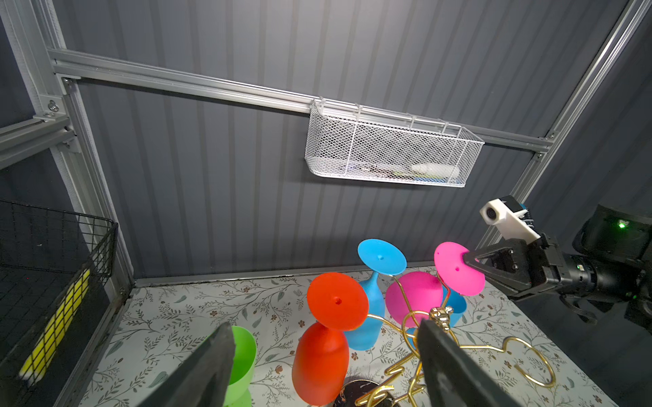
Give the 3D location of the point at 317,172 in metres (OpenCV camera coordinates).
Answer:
(-0.018, -0.057, 0.452)

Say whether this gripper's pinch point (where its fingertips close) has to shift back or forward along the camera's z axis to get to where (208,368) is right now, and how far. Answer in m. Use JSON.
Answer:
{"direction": "back", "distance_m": 0.021}

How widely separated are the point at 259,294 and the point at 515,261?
1.821ft

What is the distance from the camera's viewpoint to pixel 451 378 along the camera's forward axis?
0.232 ft

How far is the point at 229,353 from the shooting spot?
0.09 m

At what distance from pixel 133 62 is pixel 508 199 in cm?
67.8

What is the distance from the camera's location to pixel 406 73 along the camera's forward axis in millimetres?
518

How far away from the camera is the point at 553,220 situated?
0.72m

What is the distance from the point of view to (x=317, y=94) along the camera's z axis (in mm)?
496

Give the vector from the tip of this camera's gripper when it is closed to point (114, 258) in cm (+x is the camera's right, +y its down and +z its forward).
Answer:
(-27.0, 1.5, 19.7)

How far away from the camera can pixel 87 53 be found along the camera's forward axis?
37.6 cm

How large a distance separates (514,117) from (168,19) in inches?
33.69

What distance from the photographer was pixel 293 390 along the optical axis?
454 millimetres

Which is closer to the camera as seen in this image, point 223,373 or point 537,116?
point 223,373

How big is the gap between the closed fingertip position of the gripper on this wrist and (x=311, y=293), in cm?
19.2

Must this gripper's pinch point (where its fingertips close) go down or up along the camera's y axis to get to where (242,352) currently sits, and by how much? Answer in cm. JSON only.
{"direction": "down", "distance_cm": 17.5}

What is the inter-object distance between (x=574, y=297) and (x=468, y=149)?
310 mm

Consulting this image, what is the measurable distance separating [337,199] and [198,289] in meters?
0.43

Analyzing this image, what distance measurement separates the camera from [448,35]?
497mm

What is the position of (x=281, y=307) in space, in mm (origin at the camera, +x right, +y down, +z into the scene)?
(-117, 252, 597)

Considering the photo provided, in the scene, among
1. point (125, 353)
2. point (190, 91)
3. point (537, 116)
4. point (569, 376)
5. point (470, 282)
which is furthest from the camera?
point (537, 116)

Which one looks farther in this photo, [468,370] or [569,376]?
[569,376]

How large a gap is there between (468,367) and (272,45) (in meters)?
0.51

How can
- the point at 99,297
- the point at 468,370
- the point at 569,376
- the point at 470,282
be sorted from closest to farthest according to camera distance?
the point at 468,370, the point at 470,282, the point at 99,297, the point at 569,376

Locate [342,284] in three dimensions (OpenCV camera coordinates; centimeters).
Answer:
(2.0, 9.7, 29.4)

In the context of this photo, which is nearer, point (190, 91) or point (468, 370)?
point (468, 370)

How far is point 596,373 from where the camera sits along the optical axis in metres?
0.62
